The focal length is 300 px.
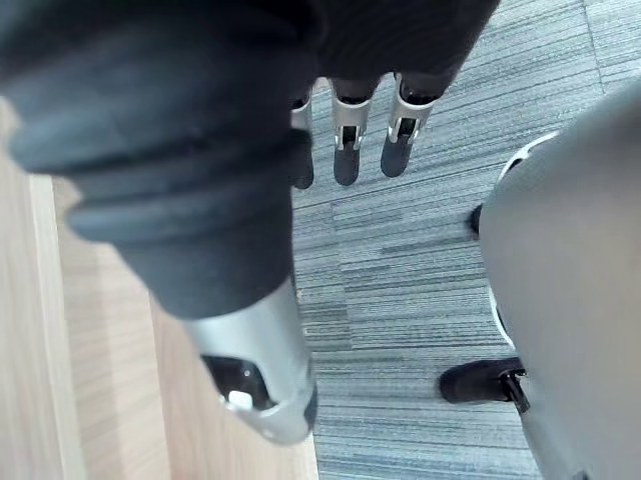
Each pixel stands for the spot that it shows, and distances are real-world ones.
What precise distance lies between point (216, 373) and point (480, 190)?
592 millimetres

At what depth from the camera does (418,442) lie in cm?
58.1

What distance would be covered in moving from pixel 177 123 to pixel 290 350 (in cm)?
4.5

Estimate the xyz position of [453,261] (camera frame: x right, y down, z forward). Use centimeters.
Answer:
(26.0, 2.0, 55.7)

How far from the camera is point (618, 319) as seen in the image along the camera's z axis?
123 mm

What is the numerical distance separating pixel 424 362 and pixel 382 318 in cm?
11.0

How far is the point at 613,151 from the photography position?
0.413 ft

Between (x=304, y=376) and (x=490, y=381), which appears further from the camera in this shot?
(x=490, y=381)

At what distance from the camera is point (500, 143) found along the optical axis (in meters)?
0.53

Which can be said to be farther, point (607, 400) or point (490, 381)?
point (490, 381)

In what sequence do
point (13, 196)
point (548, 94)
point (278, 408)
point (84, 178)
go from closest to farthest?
point (84, 178), point (278, 408), point (13, 196), point (548, 94)

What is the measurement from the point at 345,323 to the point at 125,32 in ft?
2.08

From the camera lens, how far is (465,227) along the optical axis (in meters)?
0.55

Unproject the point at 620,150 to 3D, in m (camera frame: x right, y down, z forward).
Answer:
(0.128, -0.041, 0.123)

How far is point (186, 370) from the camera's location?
2.277 ft

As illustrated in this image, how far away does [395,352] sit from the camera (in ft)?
1.96

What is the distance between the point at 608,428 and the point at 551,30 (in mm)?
630

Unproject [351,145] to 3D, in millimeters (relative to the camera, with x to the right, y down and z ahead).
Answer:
(22, -57, 165)

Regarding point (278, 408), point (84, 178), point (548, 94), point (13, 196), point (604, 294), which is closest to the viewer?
point (84, 178)

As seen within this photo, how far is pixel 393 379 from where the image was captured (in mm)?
598

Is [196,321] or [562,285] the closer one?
[196,321]

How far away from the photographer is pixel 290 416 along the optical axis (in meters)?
0.07

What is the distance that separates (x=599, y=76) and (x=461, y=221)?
0.992ft
